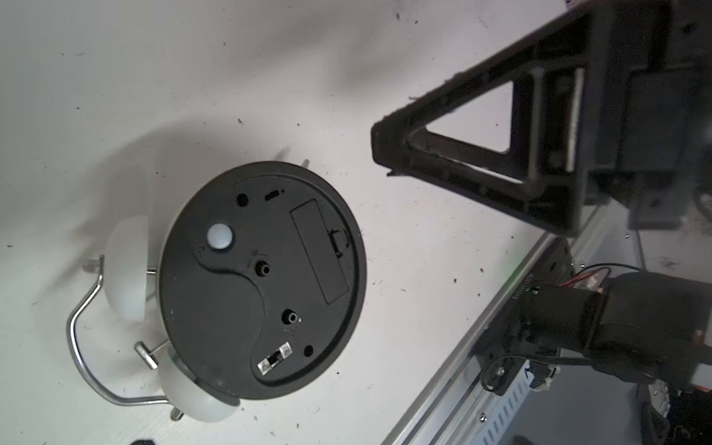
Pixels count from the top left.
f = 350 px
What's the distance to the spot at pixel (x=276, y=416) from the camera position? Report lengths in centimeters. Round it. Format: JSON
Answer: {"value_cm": 24}
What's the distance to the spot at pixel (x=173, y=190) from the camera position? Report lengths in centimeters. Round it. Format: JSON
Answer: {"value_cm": 20}
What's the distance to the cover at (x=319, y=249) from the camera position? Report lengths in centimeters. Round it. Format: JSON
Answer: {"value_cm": 19}
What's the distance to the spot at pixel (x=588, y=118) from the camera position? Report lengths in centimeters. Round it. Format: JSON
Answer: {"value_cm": 12}
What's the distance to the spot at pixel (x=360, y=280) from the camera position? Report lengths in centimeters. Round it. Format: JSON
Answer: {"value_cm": 21}
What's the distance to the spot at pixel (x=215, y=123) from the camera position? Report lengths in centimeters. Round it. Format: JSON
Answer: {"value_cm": 22}
